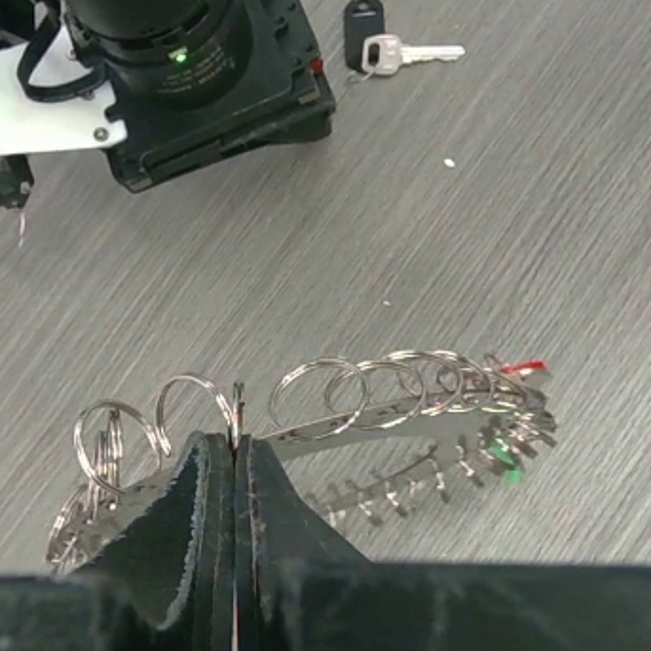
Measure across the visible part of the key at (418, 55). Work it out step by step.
Actual size ≈ 5.2 cm
Endpoints: (363, 55), (464, 55)
Size in the image = 464 - 363 = 101 px
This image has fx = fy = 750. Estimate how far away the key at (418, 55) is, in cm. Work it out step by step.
Distance = focal length × actual size / size in the image = 750 × 5.2 / 101 = 38.6 cm
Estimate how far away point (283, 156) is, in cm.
39.6
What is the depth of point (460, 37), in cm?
38.9
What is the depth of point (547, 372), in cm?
32.9
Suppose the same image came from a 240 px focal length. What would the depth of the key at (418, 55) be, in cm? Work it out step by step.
Distance = focal length × actual size / size in the image = 240 × 5.2 / 101 = 12.4 cm
